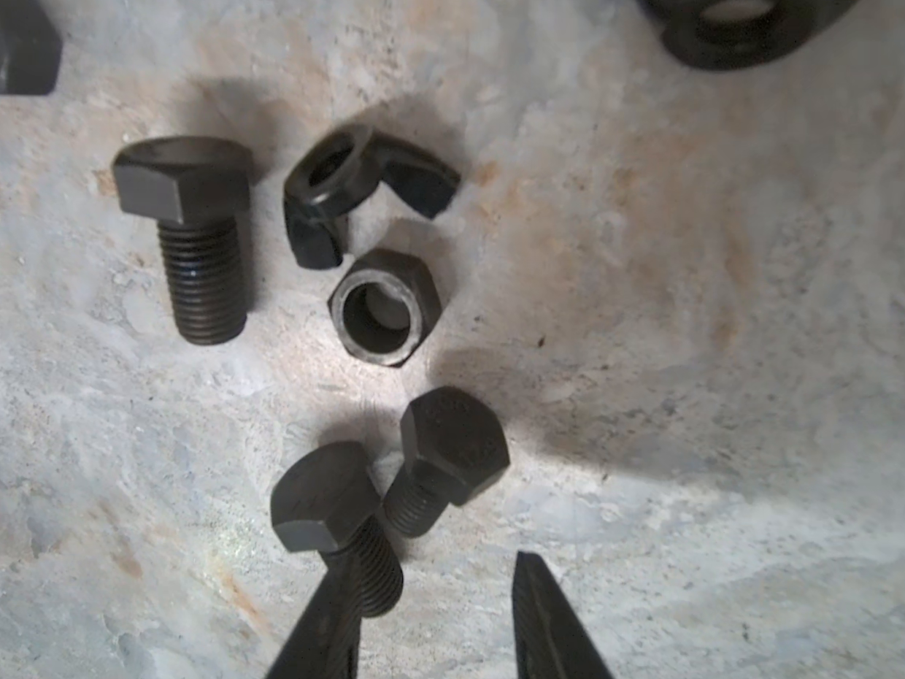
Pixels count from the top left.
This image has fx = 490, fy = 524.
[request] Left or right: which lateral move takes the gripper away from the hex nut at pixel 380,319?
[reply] right
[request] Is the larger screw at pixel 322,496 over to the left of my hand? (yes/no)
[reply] yes
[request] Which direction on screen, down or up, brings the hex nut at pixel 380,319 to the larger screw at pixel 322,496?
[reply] down
